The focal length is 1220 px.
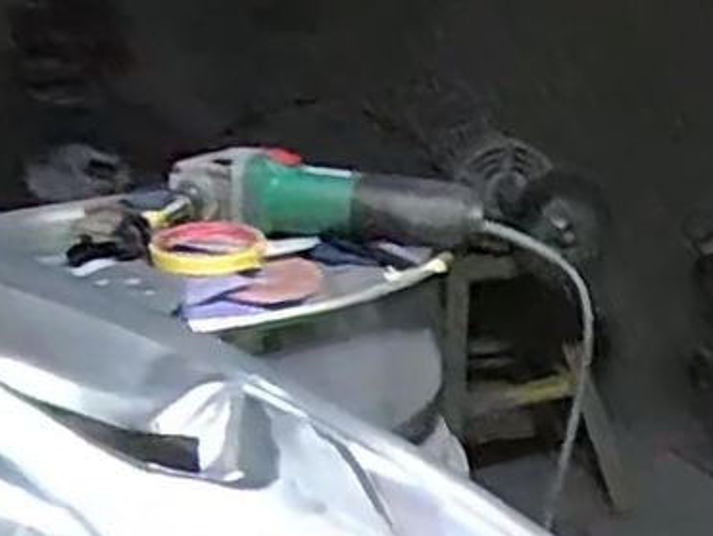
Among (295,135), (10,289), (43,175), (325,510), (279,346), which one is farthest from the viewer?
(295,135)

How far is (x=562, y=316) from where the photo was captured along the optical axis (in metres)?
2.011

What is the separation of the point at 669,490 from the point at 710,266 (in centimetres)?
51.9

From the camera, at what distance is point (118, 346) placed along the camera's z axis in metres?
0.533

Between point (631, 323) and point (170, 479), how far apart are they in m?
1.950

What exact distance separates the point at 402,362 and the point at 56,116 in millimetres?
1133

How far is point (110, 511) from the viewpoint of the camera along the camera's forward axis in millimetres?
355

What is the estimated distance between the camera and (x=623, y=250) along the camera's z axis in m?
2.196

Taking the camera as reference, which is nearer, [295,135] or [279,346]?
[279,346]

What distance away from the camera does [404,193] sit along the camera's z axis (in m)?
0.971

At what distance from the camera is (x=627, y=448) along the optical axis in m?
2.406

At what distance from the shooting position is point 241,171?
0.976 metres

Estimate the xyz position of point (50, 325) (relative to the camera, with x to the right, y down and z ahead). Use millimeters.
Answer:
(-126, 24, 513)

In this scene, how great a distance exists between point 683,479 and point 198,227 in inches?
68.94

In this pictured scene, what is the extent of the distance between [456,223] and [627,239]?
1.298 metres

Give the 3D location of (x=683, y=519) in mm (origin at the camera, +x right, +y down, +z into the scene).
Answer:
(680, 525, 2492)

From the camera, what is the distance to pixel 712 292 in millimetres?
2267

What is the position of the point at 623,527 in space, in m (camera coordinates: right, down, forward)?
(0.555, 0.540, 2.495)

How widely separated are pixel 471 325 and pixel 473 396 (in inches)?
6.64

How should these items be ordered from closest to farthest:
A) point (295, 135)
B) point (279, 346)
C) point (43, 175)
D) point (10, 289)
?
point (10, 289), point (279, 346), point (43, 175), point (295, 135)

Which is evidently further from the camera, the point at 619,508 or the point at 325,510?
the point at 619,508

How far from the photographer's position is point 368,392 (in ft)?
3.088

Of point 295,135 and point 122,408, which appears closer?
point 122,408
